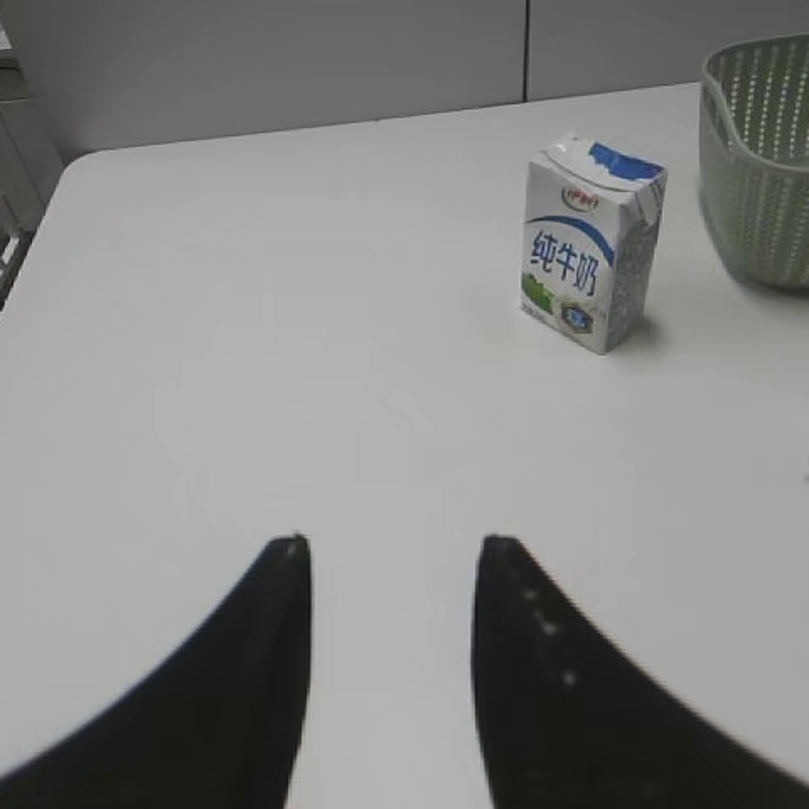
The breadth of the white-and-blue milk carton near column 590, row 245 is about 6.9 centimetres.
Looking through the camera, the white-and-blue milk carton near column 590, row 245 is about 42.4 centimetres away.
